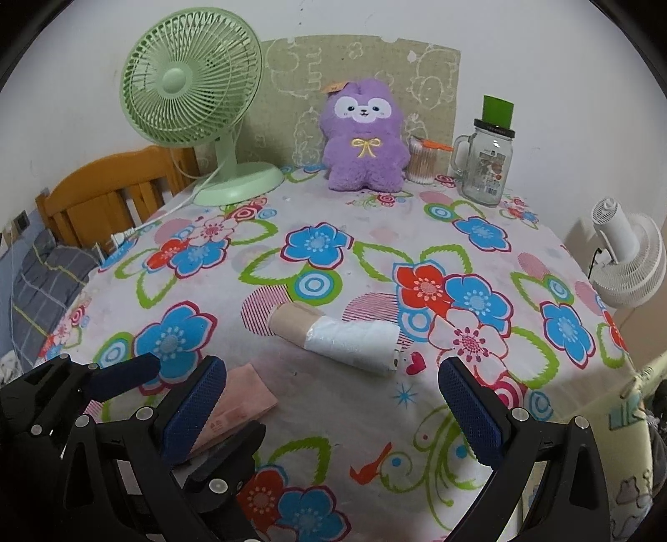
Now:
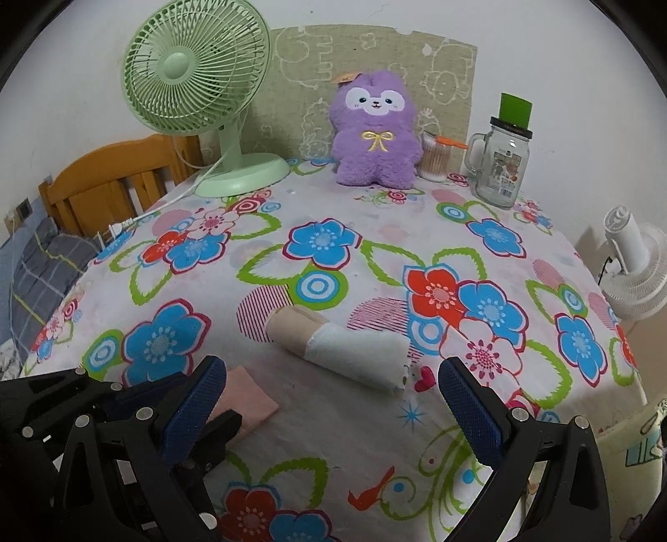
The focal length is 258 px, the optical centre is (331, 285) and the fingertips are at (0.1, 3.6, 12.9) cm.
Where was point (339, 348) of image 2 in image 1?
[336, 339]
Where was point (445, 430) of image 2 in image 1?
[437, 408]
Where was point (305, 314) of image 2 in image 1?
[304, 309]
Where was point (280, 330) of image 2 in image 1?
[281, 325]
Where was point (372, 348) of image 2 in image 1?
[366, 337]
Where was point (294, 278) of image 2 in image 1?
[292, 278]
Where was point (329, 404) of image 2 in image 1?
[329, 388]
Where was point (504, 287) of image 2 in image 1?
[489, 279]
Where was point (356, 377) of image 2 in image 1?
[352, 362]
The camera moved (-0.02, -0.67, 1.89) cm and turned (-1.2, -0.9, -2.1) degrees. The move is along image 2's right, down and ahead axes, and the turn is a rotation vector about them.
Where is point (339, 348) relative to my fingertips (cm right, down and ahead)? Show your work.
Match in image 1: (336, 339)
Lens distortion: too large to triangulate
Depth by eye ≈ 15.0 cm
Right of the camera = (x − centre x) × depth / focal length = (339 − 331) × 15.0 / 258 = 0.5 cm
Down from the camera = (y − centre y) × depth / focal length = (348 − 285) × 15.0 / 258 = 3.7 cm
Offset = (right, down, depth) − fingertips = (0.5, 3.7, 15.0) − (0.1, 3.6, 12.9) = (0.4, 0.1, 2.1) cm
Would the fingertips close on that exact spot? no
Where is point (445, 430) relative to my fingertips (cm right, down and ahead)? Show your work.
Match in image 1: (437, 408)
Lens distortion: too large to triangulate
Depth by eye ≈ 12.5 cm
Right of the camera ≈ 6.8 cm
Down from the camera ≈ 8.6 cm
Offset = (right, down, depth) − fingertips = (6.8, 8.6, 12.5) − (0.1, 3.6, 12.9) = (6.7, 5.0, -0.4) cm
Would the fingertips close on that exact spot? no
